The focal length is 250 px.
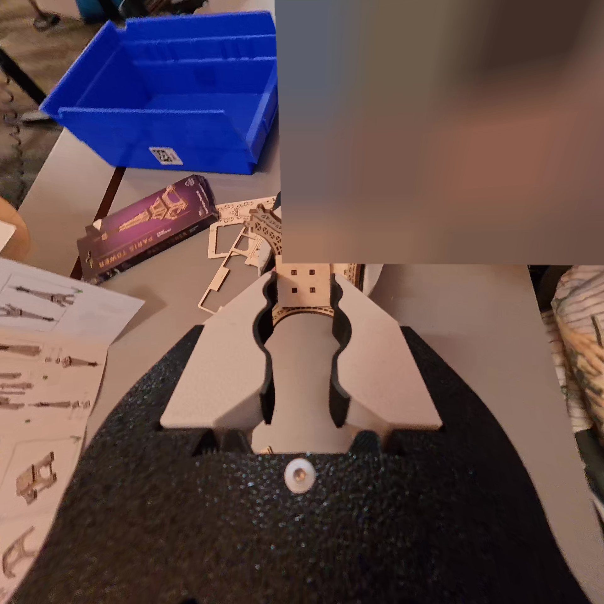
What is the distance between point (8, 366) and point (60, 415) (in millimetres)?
69

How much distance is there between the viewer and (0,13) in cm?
261.9

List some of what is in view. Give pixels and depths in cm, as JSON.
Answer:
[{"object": "emptied wooden parts sheet", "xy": [222, 261], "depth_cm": 34.6}, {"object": "blue bin", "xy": [170, 98], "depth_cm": 48.9}, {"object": "grey table", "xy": [441, 327], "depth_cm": 27.8}, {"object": "purple kit box", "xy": [147, 228], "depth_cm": 35.9}]

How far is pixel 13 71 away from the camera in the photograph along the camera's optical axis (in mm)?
1484

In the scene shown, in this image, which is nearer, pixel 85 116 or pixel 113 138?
pixel 85 116

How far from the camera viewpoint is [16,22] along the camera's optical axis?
2497mm

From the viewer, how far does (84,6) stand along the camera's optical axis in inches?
84.67

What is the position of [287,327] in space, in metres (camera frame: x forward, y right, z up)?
(0.299, -0.017, -0.031)

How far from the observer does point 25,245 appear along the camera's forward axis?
28.2 cm

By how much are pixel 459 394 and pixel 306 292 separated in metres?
0.101

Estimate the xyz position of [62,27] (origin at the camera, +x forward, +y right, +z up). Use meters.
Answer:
(2.320, -2.193, 2.513)

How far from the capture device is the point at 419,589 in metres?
0.038

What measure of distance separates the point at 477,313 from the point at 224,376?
29.8cm

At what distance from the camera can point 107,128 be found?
14.00 inches

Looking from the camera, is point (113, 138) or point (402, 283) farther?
point (113, 138)

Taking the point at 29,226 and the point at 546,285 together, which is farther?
the point at 29,226

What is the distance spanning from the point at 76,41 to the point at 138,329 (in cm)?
341.8

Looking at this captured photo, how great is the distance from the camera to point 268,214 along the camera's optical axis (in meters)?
0.137
